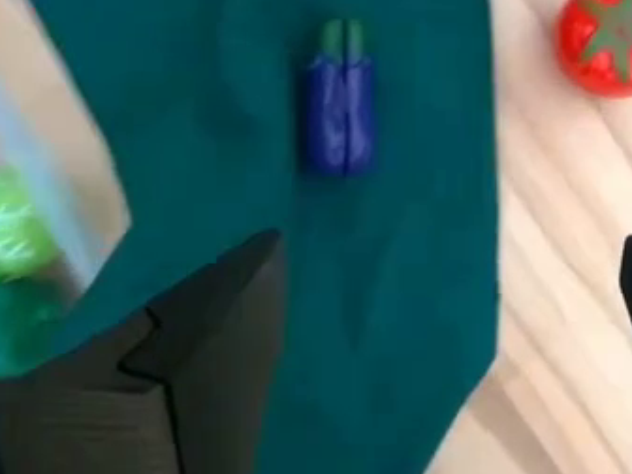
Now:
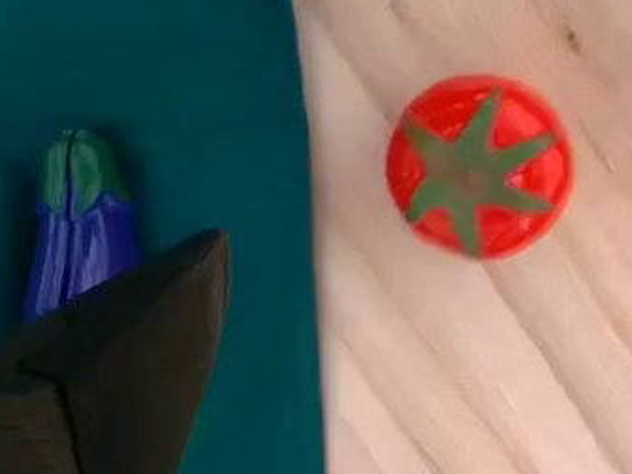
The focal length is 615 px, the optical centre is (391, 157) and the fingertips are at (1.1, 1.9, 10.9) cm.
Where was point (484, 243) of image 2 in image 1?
out of view
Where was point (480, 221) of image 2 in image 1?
[631, 57]
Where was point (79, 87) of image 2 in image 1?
out of view
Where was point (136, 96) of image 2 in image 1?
out of view
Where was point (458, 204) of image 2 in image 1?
[617, 46]
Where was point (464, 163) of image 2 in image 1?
[621, 20]
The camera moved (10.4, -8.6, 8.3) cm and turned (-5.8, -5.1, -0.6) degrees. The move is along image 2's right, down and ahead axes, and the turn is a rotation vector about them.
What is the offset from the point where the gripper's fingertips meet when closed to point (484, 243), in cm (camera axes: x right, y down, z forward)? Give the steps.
Same point in image 1: out of view, so can't triangulate
Depth by eye ≈ 17.0 cm
Right of the camera = (x - centre x) × depth / focal length = (484 - 391) × 17.0 / 615 = 2.6 cm
Down from the camera = (y - centre y) × depth / focal length = (243 - 157) × 17.0 / 615 = 2.4 cm
From the fingertips = (right, down, depth) - fingertips = (2.6, 2.4, 17.0) - (1.1, 1.9, 10.9) = (1.5, 0.5, 6.1) cm
Would the fingertips close on that exact spot? no
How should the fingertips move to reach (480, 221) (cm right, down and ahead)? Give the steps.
Same point in image 1: (631, 57)
Lens distortion: small
With the camera's turn undone = (631, 57) rotated by (5.8, 5.1, 0.6) degrees = (704, -11)
Parallax in y = -11 - 221 = -232 px
Pixels from centre = -11 - 157 = -168 px
Depth = (focal length × move down - pixels from centre × move ahead) / parallax = (615 × (-8.6) - (-168) × 8.3) / (-232) = (-5289 - (-1394.4)) / (-232) = -3894.6 / (-232) = 16.8 cm
Right of the camera = (x - centre x) × depth / focal length = (480 - 391) × 16.8 / 615 = 2.4 cm
Down from the camera = (y - centre y) × depth / focal length = (221 - 157) × 16.8 / 615 = 1.7 cm
From the fingertips = (right, down, depth) - fingertips = (2.4, 1.7, 16.8) - (1.1, 1.9, 10.9) = (1.3, -0.2, 5.9) cm
Would the fingertips close on that exact spot? no
